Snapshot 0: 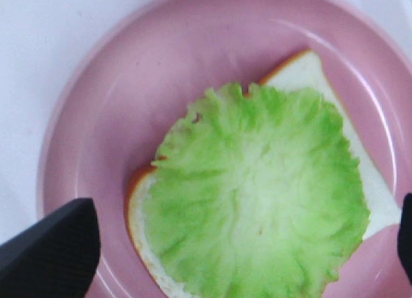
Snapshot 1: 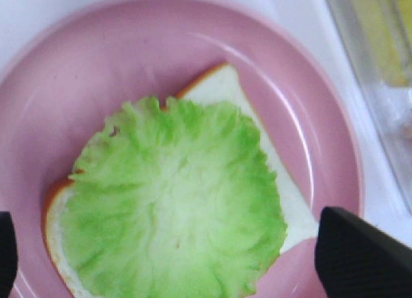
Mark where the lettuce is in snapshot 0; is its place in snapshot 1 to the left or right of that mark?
Left
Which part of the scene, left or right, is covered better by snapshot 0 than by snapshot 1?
Left
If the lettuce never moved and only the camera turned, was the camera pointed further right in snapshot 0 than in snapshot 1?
No
